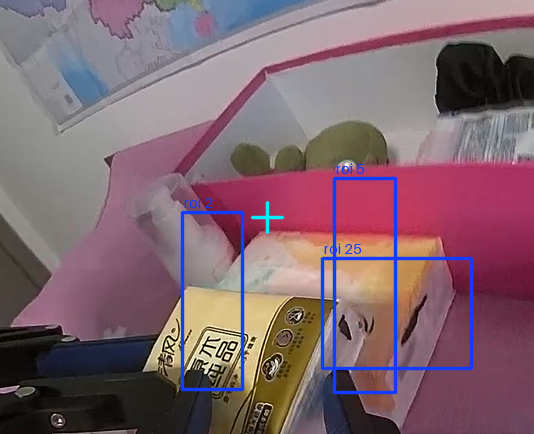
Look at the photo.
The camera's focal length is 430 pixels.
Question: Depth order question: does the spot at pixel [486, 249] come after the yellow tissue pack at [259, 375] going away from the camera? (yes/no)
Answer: yes

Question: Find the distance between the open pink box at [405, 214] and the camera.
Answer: 20.9 cm

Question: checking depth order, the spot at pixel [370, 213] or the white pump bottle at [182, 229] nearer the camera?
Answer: the spot at pixel [370, 213]

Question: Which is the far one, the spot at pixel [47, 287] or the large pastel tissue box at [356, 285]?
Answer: the spot at pixel [47, 287]

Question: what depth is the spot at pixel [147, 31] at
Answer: 50.3 cm

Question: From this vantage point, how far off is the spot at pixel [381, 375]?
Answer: 16.2 cm

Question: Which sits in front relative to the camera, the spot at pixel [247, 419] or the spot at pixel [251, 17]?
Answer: the spot at pixel [247, 419]

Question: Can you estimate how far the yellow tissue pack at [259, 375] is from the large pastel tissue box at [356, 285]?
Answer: 9.6 cm

